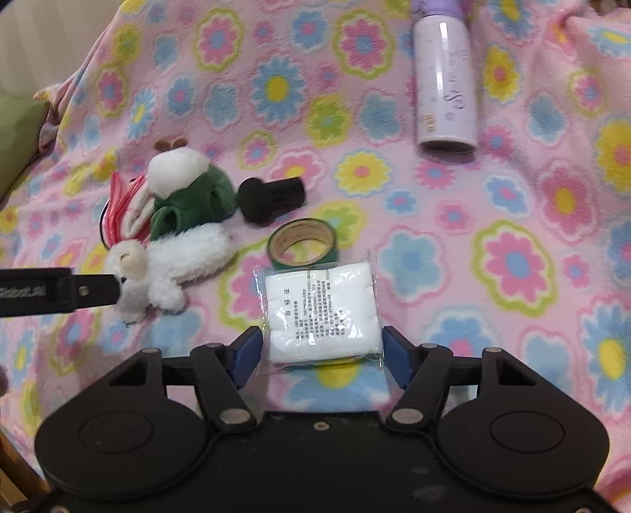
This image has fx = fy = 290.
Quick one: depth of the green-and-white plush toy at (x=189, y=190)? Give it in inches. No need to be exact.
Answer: 8 inches
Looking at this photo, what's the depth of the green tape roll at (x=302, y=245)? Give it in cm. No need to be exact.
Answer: 22 centimetres
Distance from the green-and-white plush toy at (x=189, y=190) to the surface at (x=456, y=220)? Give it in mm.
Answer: 209 millimetres
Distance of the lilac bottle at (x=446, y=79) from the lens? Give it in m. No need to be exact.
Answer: 0.22 metres
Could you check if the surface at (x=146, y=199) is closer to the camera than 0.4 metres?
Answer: yes
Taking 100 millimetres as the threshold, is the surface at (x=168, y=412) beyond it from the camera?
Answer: no
